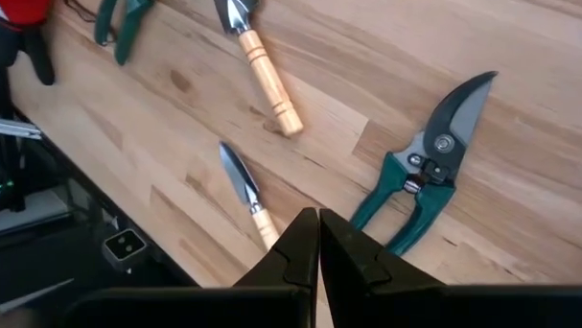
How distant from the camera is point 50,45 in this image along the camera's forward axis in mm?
477

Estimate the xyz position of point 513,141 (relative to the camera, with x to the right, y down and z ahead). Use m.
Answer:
(0.139, -0.014, 0.192)

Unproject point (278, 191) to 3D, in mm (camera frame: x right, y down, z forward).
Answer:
(-12, 27, 305)

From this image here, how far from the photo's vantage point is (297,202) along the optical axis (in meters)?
0.297

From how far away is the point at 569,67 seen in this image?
169 millimetres

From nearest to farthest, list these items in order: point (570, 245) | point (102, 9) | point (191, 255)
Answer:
point (570, 245)
point (102, 9)
point (191, 255)

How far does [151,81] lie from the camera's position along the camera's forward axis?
36.3cm

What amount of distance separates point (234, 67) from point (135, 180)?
0.834 feet

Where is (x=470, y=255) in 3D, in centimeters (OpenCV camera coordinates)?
(13.2, 6.7, 22.6)

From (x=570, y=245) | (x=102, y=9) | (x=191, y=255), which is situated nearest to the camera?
(x=570, y=245)

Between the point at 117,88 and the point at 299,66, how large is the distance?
28.1 centimetres

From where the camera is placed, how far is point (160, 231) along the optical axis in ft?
1.453

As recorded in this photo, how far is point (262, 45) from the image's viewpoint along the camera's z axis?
0.260 meters

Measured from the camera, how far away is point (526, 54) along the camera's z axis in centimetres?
17.7

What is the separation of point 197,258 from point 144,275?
0.384ft

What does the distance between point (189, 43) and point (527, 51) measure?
28.0 cm

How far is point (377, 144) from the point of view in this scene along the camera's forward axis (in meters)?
0.240

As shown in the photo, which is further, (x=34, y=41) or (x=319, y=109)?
(x=34, y=41)

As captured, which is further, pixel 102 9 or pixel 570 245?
pixel 102 9

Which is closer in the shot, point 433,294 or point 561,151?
point 433,294

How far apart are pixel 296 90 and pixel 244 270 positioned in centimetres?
22.3

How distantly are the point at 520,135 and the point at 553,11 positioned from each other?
0.068 meters

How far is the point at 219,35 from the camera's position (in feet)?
0.955
